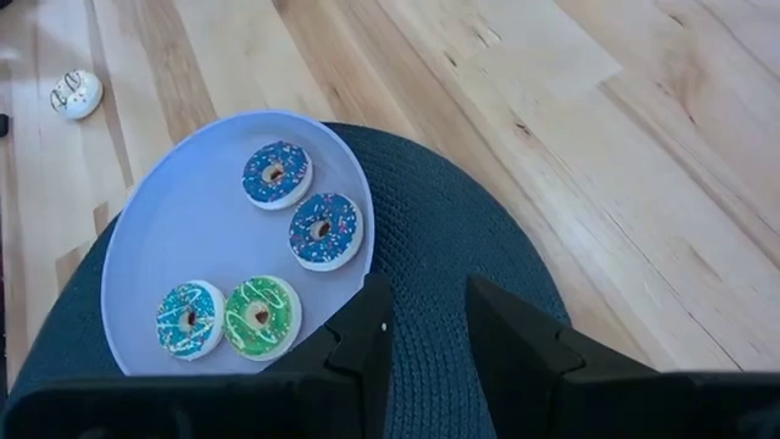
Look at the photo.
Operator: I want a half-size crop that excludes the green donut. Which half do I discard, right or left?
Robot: left
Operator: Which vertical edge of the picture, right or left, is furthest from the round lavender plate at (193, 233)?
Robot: right
